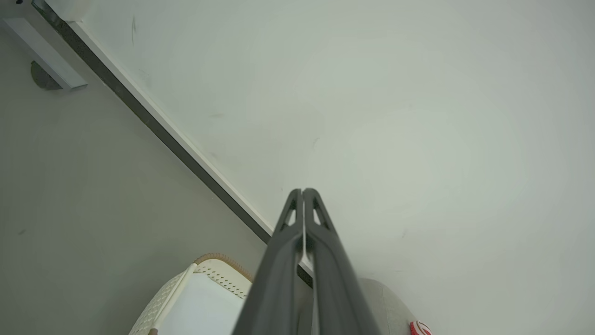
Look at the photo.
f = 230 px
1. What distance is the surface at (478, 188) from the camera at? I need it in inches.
about 23.9 in
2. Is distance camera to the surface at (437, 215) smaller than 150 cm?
yes
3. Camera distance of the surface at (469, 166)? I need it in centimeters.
about 58.0 cm
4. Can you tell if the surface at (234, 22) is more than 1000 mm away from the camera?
no
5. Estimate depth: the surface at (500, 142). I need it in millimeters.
about 537 mm
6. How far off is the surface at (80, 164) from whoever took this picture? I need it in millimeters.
about 450 mm
